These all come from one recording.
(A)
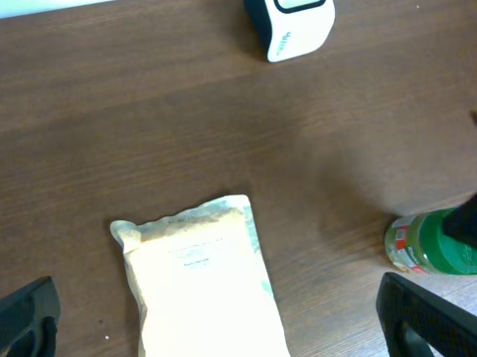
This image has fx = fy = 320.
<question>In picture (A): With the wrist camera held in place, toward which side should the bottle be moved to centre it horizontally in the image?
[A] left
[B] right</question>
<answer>A</answer>
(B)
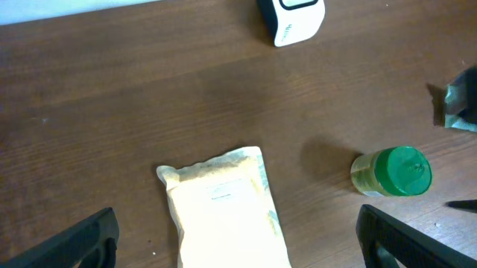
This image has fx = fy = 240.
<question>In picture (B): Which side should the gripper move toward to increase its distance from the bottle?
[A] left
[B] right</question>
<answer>A</answer>
